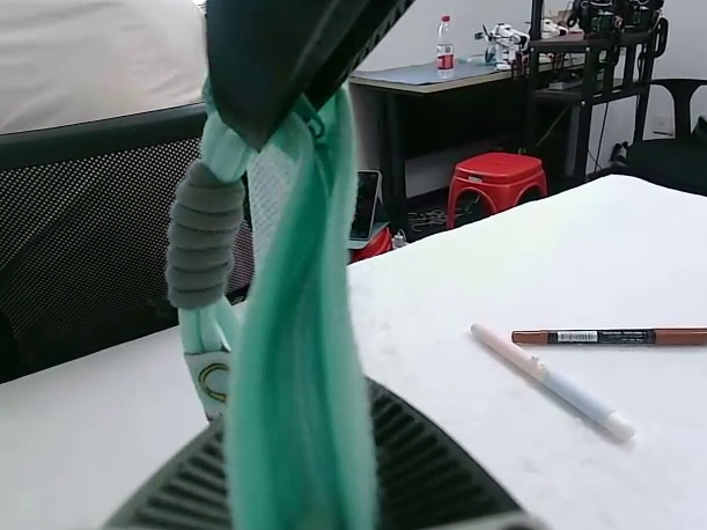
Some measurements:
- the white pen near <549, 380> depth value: 41.1 centimeters.
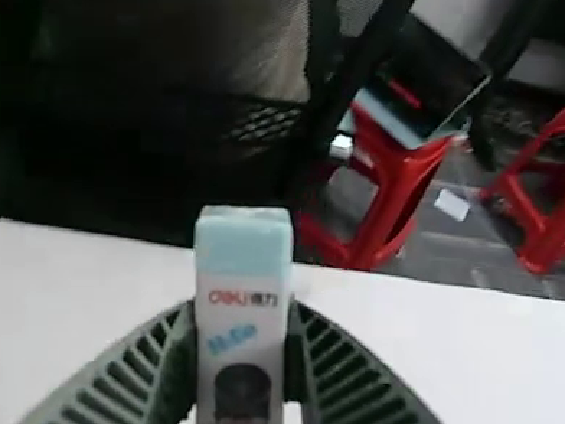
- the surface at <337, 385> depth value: 10.7 centimeters.
